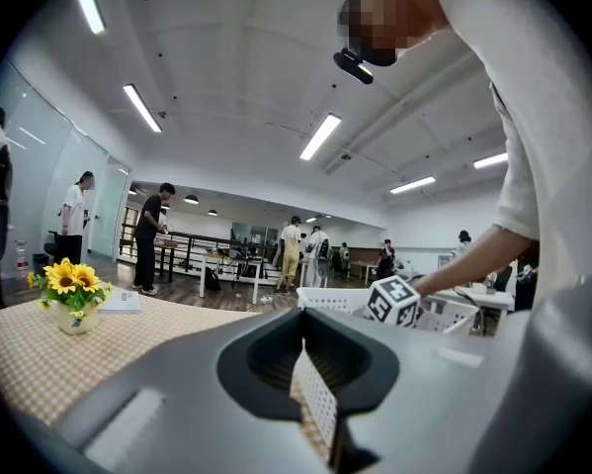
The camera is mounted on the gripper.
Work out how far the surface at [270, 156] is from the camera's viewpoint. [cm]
About 363.0 cm.
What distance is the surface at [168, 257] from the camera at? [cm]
It's roughly 314.2 cm from the lens.
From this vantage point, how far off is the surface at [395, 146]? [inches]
Around 100.0 in.
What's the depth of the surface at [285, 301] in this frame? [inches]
The surface at [285, 301] sits about 105.6 in away.
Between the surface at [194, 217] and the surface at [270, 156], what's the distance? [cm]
The distance is about 366.0 cm.
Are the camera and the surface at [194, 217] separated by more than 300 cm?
Yes
